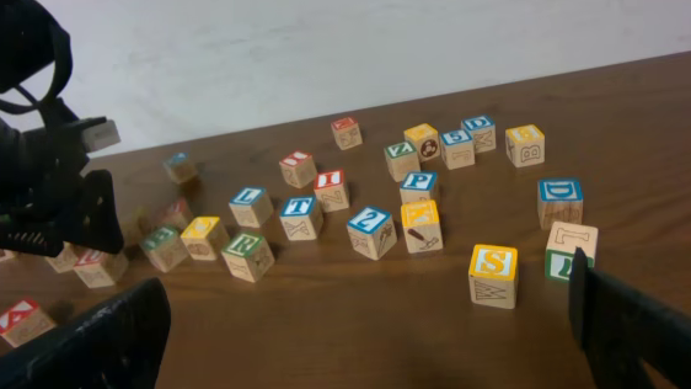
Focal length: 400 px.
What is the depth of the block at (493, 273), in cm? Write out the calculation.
Physical span ~ 4.1 cm
Endpoints: (493, 246), (493, 305)
Span in the image = 305 - 246 = 59 px
Distance = focal length * physical span / span in the image = 400 * 4.1 / 59 = 27.8 cm
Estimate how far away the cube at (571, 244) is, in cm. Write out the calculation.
Physical span ~ 4.1 cm
Endpoints: (566, 281), (575, 224)
Span in the image = sqrt((575 - 566)**2 + (281 - 224)**2) = 58 px
Distance = focal length * physical span / span in the image = 400 * 4.1 / 58 = 28.3 cm
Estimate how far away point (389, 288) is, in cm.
31.6
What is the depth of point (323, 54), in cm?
58.9
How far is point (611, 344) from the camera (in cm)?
8.2
